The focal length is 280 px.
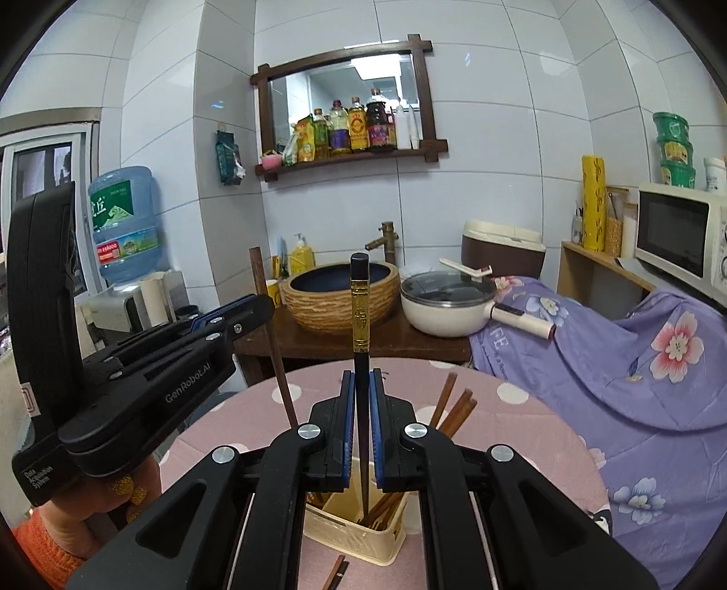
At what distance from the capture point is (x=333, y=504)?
232 mm

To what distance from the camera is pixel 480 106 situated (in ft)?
2.65

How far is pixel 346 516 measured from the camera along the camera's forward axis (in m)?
0.25

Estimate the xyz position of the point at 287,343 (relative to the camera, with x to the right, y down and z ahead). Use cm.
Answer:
(-22.9, 11.4, 81.7)

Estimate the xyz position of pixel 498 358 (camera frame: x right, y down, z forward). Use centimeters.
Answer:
(35.5, 14.0, 66.6)

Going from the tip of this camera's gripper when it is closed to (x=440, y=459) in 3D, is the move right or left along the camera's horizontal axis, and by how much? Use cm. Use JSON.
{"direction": "right", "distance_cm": 2.0}

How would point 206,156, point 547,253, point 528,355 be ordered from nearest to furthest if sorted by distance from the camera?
1. point 528,355
2. point 206,156
3. point 547,253

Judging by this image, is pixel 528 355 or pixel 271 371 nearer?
pixel 528 355

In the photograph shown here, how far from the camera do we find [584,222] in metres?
0.78

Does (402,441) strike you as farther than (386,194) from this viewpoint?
No

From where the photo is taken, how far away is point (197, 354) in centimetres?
8.8

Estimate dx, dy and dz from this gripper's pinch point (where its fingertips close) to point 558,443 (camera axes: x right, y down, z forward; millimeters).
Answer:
(335, 202, 221)

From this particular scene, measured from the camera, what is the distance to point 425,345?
72.6 cm

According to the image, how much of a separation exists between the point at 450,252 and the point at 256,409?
892mm

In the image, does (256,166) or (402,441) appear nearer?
(402,441)

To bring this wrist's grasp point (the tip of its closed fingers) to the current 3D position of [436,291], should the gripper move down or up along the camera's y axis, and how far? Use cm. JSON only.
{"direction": "up", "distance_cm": 7.5}

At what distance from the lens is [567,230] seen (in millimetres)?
916

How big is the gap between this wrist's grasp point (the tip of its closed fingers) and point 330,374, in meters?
0.54

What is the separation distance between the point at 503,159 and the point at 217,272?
113.7 cm

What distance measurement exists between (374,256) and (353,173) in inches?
13.71

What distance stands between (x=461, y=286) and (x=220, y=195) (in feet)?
2.81

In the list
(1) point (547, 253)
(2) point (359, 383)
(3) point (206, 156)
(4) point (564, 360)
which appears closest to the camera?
(2) point (359, 383)

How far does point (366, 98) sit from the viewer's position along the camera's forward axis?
894 mm

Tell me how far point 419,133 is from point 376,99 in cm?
20.8

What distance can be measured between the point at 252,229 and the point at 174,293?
41.3 centimetres

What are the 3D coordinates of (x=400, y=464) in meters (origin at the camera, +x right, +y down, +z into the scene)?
(0.011, 0.045, 0.070)

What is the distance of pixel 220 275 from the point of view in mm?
872
